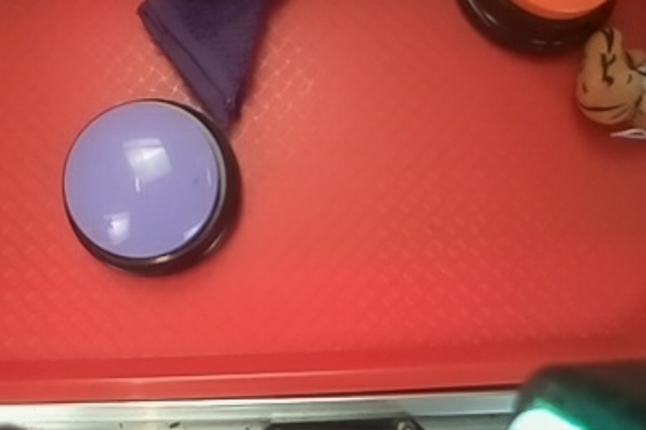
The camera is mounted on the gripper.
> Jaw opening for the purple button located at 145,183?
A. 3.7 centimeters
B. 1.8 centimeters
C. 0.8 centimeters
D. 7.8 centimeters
D. 7.8 centimeters
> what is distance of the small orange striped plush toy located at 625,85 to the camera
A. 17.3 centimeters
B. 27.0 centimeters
B. 27.0 centimeters
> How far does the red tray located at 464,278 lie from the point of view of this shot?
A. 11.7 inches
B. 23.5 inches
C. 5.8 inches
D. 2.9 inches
A. 11.7 inches
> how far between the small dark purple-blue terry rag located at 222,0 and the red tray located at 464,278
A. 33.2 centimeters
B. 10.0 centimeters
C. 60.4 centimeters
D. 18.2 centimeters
D. 18.2 centimeters
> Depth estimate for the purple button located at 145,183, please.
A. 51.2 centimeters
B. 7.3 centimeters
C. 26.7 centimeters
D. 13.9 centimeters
C. 26.7 centimeters
